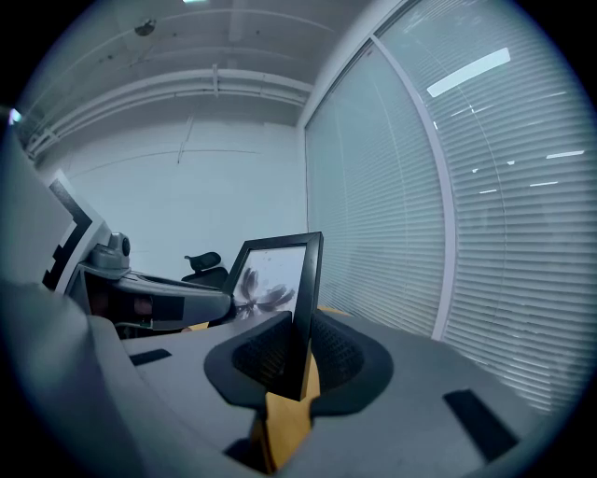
> What's the camera depth reading for the point at <387, 274>?
[A] 0.284 m
[B] 0.404 m
[C] 0.575 m
C
> Are the camera and the point at <218, 246> more than 0.6 m apart?
[A] Yes
[B] No
A
> What distance separates the point at <387, 274> from the point at <174, 257>?
[A] 1.857 m
[B] 1.173 m
[C] 0.468 m
[D] 0.741 m
A
> What is the direct line distance between the point at <170, 260> and the point at <218, 246>?
[A] 0.593 m
[B] 0.902 m
[C] 2.088 m
[D] 1.372 m
A
> Which one's nearer, the point at <349, 200> or the point at <188, 273>?
[A] the point at <349, 200>
[B] the point at <188, 273>
A
> Camera-to-point at <170, 260> range?
[A] 1.198 m
[B] 0.706 m
A
